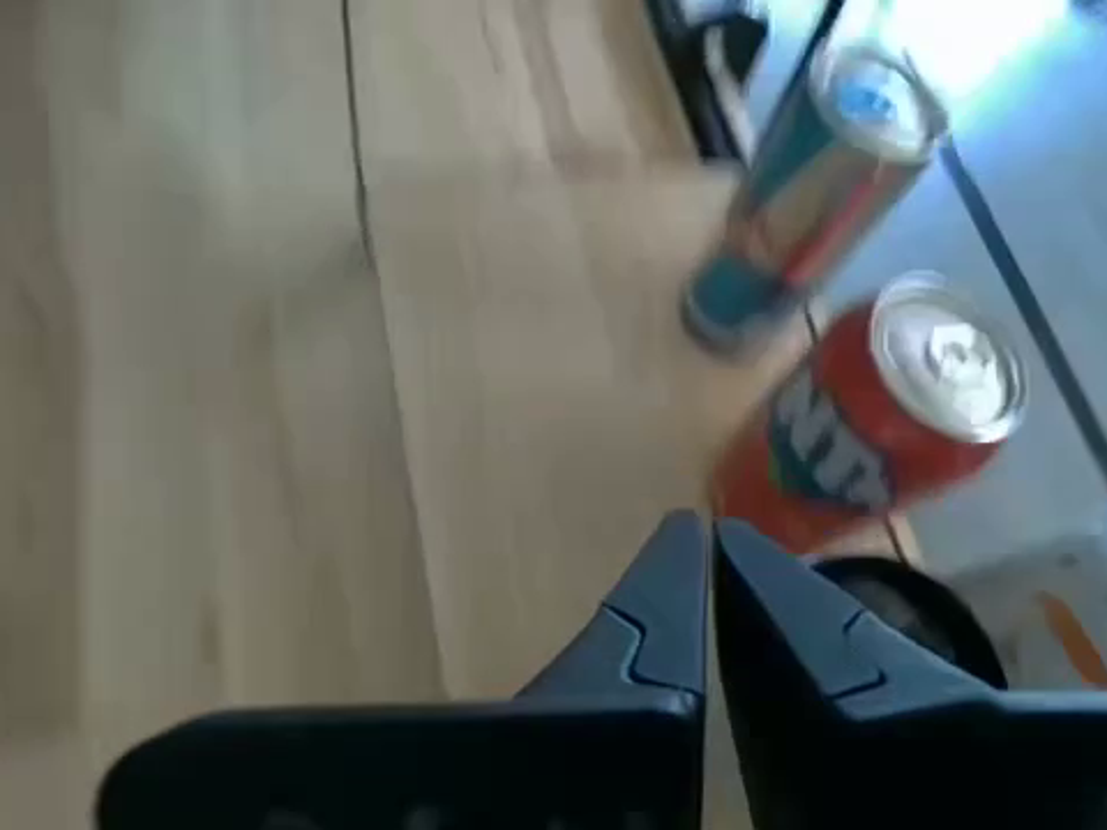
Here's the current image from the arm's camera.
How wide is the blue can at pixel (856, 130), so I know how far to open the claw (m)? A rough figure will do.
0.05 meters
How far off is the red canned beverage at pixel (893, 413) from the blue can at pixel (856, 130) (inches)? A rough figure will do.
4 inches
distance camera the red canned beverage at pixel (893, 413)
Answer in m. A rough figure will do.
0.21 meters
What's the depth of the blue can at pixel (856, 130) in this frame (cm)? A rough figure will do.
24 centimeters
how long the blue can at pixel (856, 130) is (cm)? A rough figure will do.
13 centimeters
